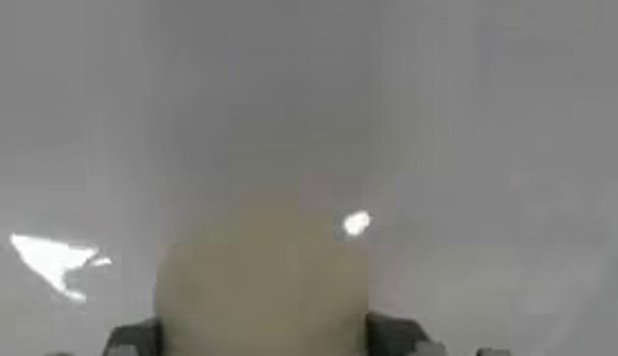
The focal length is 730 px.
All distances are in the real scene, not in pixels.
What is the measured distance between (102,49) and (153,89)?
21 millimetres

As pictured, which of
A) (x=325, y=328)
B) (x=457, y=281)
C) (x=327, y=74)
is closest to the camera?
(x=325, y=328)

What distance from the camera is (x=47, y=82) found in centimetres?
22.8

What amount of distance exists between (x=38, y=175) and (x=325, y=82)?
10.0cm

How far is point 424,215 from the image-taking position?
0.850 feet

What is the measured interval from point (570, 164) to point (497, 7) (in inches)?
2.41

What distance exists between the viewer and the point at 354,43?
24.2cm

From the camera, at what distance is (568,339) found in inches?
11.26

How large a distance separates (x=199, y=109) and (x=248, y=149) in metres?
0.021

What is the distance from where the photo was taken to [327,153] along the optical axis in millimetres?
249

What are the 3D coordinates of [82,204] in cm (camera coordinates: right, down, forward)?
(-7.6, 0.9, 23.8)

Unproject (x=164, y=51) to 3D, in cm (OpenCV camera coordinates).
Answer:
(-4.7, -4.1, 23.3)

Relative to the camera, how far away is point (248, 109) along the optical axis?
24.2 centimetres

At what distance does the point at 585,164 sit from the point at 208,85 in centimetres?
13.4

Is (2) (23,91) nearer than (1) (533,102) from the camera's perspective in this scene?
Yes

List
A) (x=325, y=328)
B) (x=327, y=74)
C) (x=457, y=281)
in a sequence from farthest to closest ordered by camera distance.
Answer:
(x=457, y=281)
(x=327, y=74)
(x=325, y=328)

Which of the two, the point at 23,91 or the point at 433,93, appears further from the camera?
the point at 433,93

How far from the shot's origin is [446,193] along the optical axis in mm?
259

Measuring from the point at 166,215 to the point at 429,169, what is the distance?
9.1 cm

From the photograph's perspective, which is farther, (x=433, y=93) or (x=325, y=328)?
(x=433, y=93)

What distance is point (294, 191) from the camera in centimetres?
25.0

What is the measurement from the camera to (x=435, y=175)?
0.257 meters

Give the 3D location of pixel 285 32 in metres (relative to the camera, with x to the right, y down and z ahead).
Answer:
(-0.008, -0.048, 0.238)
